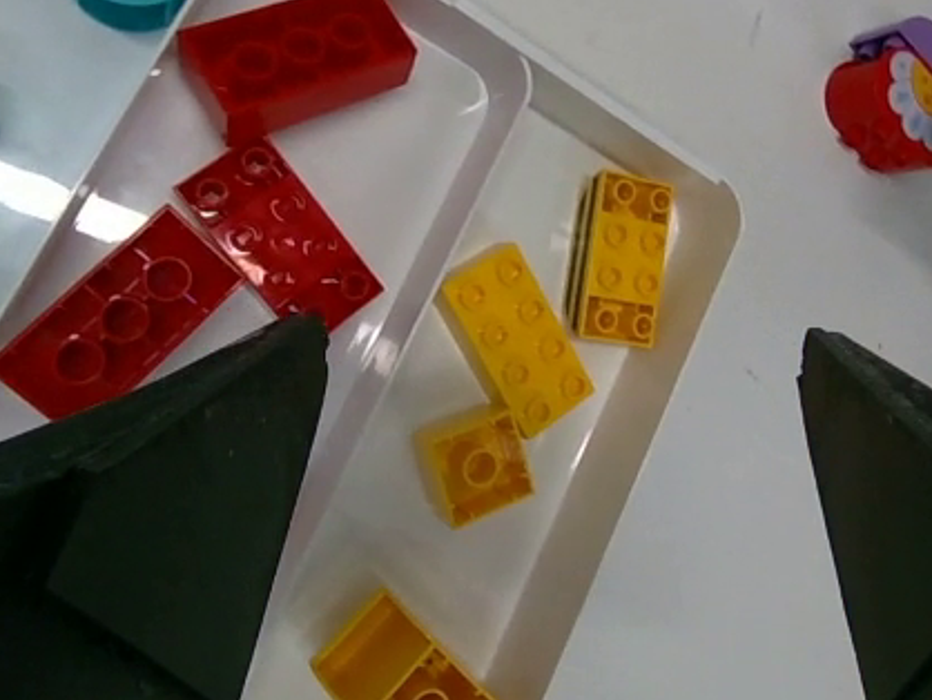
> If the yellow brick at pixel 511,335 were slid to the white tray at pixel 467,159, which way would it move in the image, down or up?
up
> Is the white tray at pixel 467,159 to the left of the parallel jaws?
Yes.
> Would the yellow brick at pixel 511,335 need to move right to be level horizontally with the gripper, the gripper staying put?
Yes.
